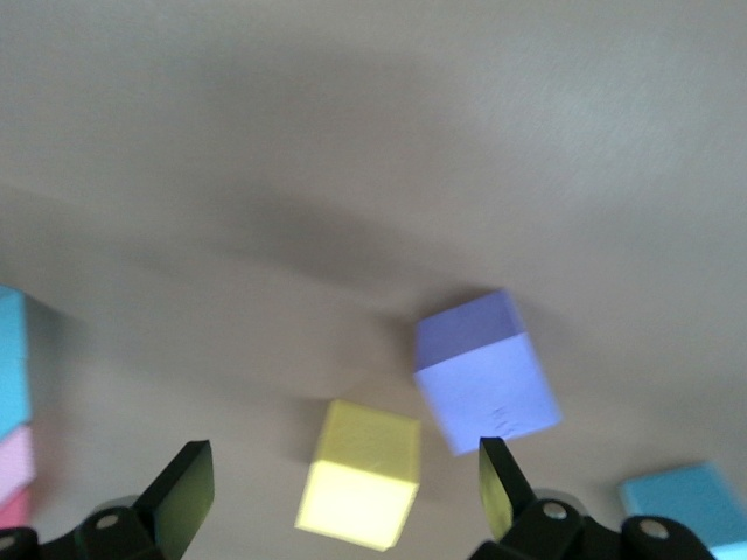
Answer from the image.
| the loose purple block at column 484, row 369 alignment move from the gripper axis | right by 6.8 cm, up by 0.6 cm |
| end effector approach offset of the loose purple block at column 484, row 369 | 7.1 cm |
